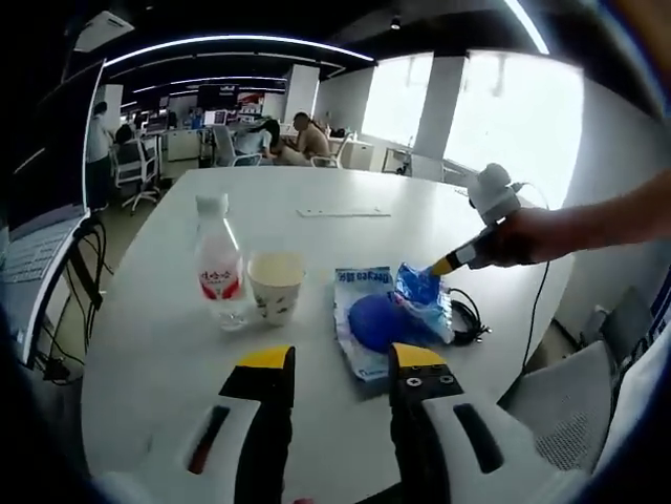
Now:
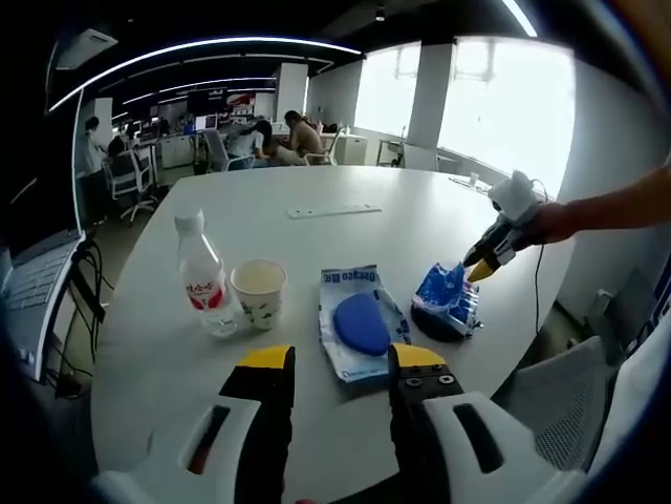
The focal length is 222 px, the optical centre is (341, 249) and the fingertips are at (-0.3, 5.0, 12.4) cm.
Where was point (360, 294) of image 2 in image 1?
[374, 295]
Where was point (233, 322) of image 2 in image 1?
[243, 317]
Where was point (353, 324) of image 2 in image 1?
[368, 324]
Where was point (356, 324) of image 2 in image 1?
[371, 324]
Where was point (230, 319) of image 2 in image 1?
[240, 313]
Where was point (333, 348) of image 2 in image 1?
[350, 346]
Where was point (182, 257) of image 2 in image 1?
[199, 241]
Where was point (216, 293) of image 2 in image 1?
[233, 282]
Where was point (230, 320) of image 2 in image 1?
[240, 314]
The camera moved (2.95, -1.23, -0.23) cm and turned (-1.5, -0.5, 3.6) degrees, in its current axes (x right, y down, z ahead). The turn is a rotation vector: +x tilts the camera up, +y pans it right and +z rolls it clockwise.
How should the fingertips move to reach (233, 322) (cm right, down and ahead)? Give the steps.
Match in image 1: (243, 317)
Lens distortion: too large to triangulate
Depth by eye ≈ 26.3 cm
Right of the camera ≈ -14.7 cm
Down from the camera ≈ 9.9 cm
Offset = (right, down, depth) - fingertips = (-14.7, 9.9, 26.3) - (-0.3, 5.0, 12.4) = (-14.4, 4.9, 13.9) cm
Would the fingertips close on that exact spot? no
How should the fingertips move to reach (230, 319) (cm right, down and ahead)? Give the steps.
Match in image 1: (240, 313)
Lens distortion: too large to triangulate
Depth by eye ≈ 25.4 cm
Right of the camera ≈ -14.7 cm
Down from the camera ≈ 9.1 cm
Offset = (right, down, depth) - fingertips = (-14.7, 9.1, 25.4) - (-0.3, 5.0, 12.4) = (-14.4, 4.1, 13.0) cm
Would the fingertips close on that exact spot? no
